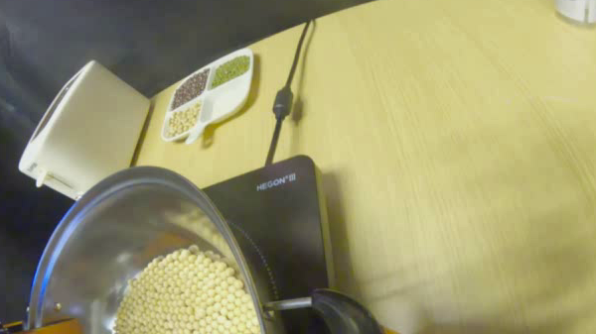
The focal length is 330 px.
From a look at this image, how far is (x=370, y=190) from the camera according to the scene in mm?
266

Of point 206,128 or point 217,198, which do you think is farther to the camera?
point 206,128

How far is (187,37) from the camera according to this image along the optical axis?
46.4 centimetres

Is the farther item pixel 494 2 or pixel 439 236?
pixel 494 2

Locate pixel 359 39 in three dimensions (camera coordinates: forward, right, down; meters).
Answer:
(0.391, 0.077, -0.197)

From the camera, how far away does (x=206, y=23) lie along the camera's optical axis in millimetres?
445

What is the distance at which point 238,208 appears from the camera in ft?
0.811

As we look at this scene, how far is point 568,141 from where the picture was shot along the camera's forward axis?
201 millimetres

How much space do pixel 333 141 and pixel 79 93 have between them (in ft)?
1.285

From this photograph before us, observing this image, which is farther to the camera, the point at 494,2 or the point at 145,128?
the point at 145,128

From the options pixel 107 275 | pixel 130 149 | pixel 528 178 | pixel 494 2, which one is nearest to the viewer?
pixel 528 178

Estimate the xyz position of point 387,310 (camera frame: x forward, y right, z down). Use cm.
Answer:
(20.3, 6.5, 11.8)

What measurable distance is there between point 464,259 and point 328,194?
13.4 cm

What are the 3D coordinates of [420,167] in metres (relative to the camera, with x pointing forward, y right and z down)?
(0.256, 0.103, -0.002)

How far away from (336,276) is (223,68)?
14.98 inches

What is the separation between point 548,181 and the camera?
19.4 centimetres

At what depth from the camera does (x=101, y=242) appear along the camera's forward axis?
22.9 centimetres

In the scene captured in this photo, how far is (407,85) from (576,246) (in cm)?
23.7

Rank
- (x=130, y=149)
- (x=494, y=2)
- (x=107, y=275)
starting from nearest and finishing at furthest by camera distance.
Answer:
(x=107, y=275), (x=494, y=2), (x=130, y=149)

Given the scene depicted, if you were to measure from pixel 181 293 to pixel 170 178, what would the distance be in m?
0.109

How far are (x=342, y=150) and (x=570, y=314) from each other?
25.6cm

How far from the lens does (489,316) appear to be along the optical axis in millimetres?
166

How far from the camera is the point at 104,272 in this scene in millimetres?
237
